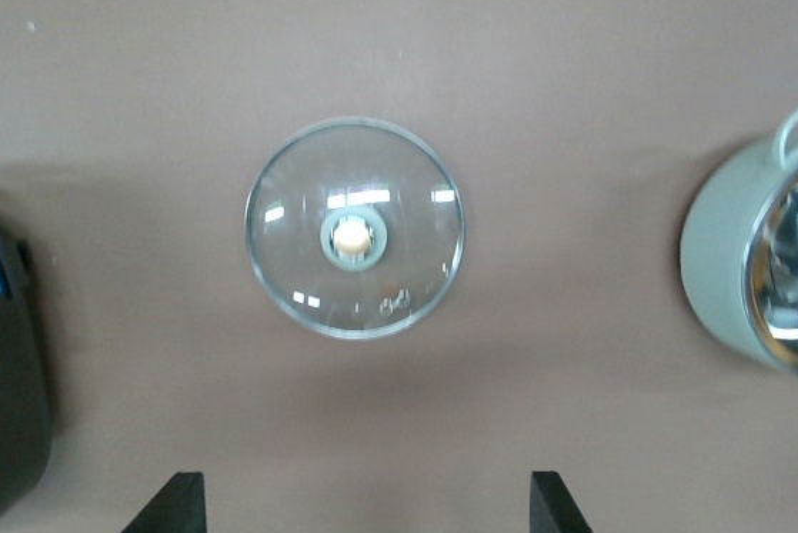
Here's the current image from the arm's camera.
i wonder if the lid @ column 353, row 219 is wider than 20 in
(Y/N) N
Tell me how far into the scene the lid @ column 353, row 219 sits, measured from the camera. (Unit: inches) Around 22.5 in.
